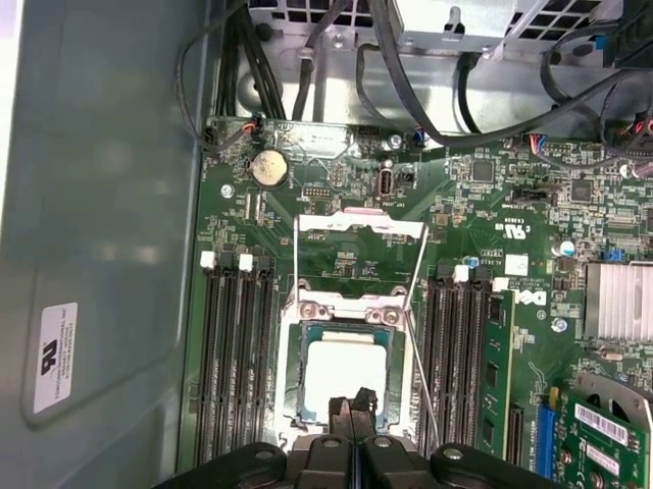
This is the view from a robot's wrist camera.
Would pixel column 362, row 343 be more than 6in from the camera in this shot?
Yep
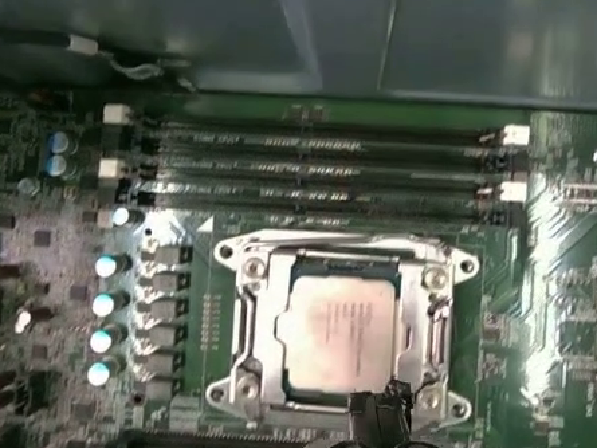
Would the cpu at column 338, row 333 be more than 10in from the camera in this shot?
Nope
